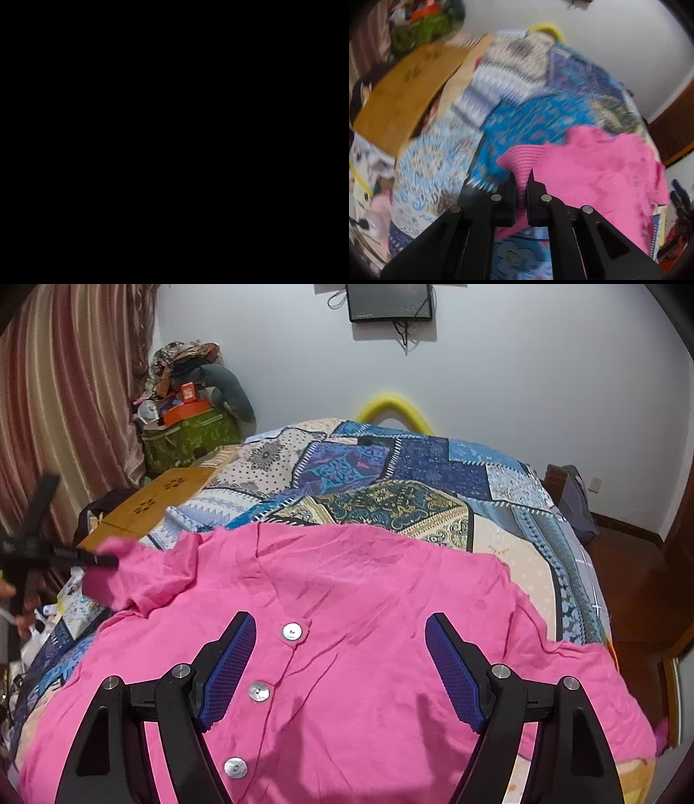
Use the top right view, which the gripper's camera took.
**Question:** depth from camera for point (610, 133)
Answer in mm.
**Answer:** 225

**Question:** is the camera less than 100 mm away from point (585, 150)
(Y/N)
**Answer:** N

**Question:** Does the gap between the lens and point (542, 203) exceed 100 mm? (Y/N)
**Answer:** N

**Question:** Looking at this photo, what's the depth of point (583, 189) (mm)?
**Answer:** 124

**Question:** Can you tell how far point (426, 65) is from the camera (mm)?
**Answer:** 332

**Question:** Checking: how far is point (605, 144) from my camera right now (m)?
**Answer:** 0.169

